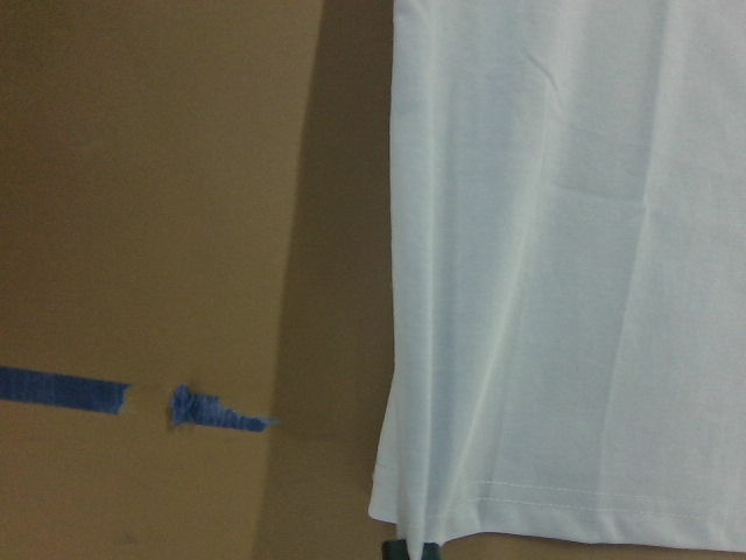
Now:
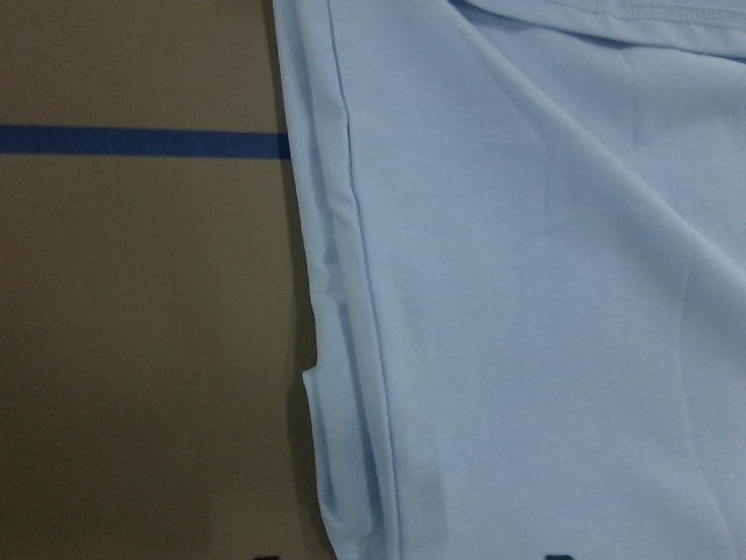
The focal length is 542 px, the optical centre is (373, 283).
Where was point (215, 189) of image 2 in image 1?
out of view
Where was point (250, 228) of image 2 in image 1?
out of view
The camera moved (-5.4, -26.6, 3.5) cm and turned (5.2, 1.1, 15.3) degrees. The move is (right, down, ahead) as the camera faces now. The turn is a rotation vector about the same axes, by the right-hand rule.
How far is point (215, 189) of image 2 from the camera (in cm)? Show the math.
Match in image 1: out of view, so can't triangulate
Depth by eye ≈ 19.1 cm
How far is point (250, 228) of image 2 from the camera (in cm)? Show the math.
Match in image 1: out of view, so can't triangulate
Depth by eye ≈ 19.3 cm
